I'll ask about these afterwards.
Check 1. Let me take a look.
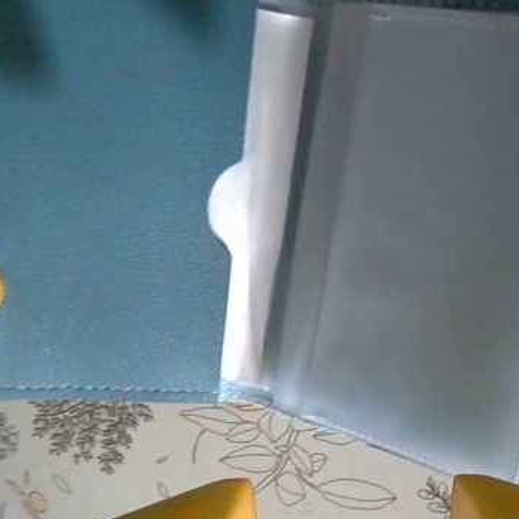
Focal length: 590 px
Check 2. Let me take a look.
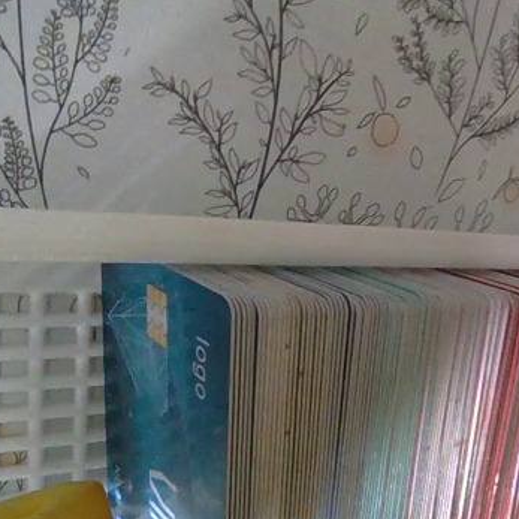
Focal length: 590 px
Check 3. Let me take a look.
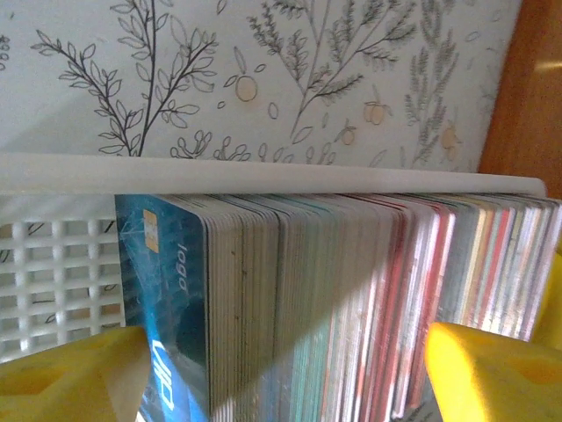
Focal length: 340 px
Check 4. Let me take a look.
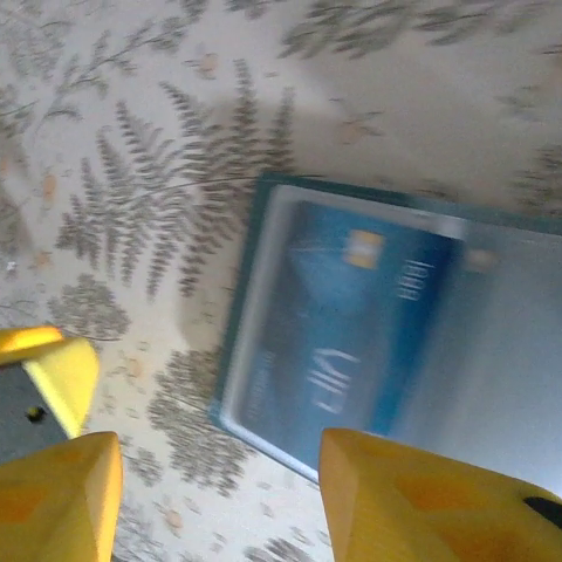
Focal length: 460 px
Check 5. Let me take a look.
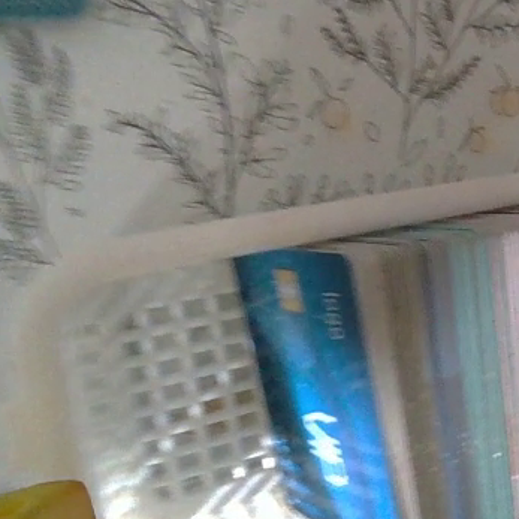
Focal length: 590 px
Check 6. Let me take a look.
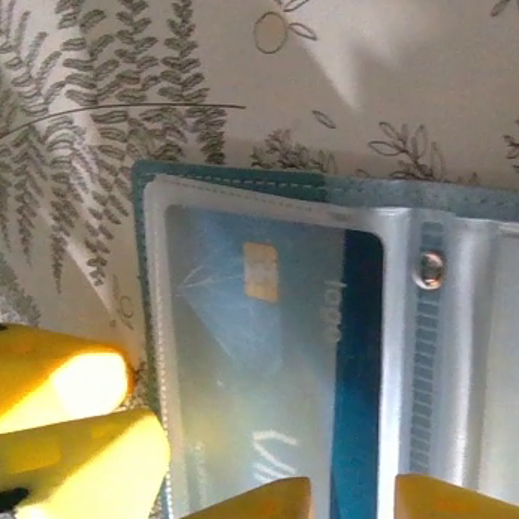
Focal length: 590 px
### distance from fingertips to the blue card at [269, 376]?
0.046 m in a straight line.

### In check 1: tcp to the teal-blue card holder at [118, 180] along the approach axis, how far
0.057 m more.

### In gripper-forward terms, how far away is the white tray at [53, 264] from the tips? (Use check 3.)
I'd say 0.019 m.

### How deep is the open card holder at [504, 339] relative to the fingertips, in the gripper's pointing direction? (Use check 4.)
That'd be 0.033 m.

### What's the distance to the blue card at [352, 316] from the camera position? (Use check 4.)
About 0.146 m from the camera.

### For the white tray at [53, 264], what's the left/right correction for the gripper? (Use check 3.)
About 0.072 m to the left.

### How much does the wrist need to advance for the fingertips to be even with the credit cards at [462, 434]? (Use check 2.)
Approx. 0.030 m.

